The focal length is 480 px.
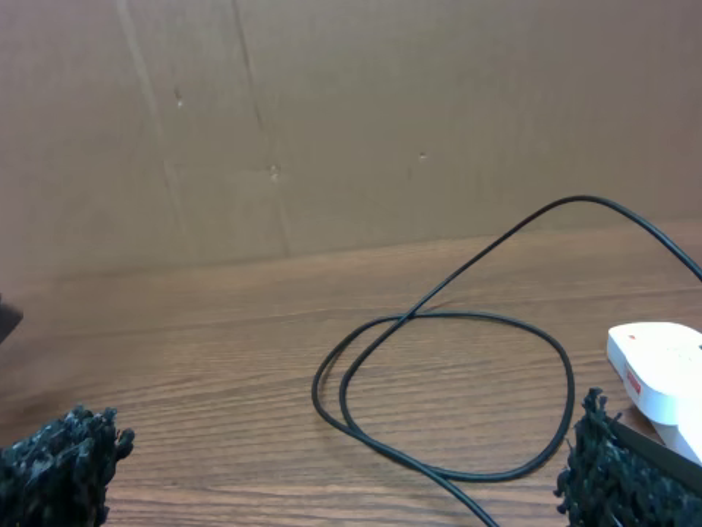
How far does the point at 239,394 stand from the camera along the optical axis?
406 mm

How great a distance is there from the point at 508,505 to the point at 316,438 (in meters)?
0.137

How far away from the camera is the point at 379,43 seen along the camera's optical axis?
1.771 feet

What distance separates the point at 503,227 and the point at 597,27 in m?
0.243

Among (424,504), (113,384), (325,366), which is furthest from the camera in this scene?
(113,384)

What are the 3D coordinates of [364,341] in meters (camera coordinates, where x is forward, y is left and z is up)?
(0.445, -0.013, -0.073)

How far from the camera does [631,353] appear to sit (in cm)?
32.2

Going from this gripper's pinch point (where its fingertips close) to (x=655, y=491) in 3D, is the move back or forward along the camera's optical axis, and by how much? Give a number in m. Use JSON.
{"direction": "back", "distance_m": 0.023}

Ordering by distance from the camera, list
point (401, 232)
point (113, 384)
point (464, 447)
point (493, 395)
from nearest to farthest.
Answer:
point (464, 447) < point (493, 395) < point (113, 384) < point (401, 232)

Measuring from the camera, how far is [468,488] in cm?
28.9

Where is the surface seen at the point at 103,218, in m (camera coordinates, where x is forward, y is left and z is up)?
(0.671, 0.354, 0.064)

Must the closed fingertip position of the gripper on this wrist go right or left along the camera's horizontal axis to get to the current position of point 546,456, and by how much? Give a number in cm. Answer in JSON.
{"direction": "right", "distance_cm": 12.4}

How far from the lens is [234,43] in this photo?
55.5 centimetres

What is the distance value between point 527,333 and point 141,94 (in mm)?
531

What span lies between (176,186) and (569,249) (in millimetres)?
504

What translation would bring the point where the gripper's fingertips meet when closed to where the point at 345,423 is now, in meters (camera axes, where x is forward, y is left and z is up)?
(0.261, 0.003, -0.085)

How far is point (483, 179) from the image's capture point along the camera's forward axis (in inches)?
23.26

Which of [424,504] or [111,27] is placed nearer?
[424,504]

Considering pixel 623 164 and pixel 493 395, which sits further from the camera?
pixel 623 164

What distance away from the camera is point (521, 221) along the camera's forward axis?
59.1 centimetres

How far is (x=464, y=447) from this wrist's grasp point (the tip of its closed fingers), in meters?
0.252

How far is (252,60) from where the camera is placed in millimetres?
562

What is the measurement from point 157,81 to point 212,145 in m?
0.100

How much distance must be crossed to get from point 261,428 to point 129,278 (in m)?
0.418

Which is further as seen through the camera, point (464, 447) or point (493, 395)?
point (493, 395)

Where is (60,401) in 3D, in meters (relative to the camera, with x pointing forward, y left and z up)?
(0.437, 0.271, -0.129)

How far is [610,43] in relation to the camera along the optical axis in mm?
514
